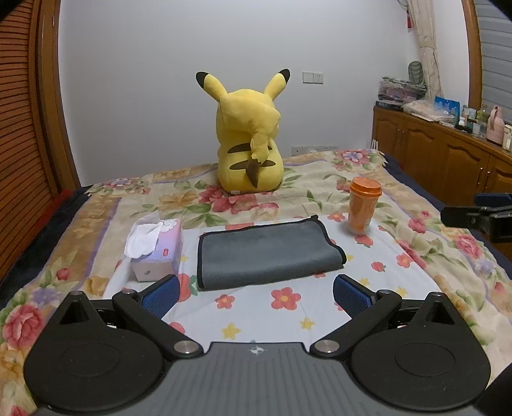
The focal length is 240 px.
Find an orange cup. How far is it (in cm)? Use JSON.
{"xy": [363, 206], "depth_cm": 52.6}
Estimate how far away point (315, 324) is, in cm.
36.2
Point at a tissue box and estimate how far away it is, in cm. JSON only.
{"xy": [156, 246], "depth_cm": 45.0}
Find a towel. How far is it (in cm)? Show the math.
Position in the image: (268, 252)
Endpoints: (197, 264), (333, 242)
Apparent span = √((333 − 197)² + (264 − 242)²) = 138 px
Physical span ≈ 30.4 cm
Distance from the camera = focal length × physical span / apparent span = 240 × 30.4 / 138 = 52.9 cm
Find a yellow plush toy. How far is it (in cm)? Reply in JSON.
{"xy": [249, 144], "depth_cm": 75.7}
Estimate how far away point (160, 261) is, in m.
0.43
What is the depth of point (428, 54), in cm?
112.3
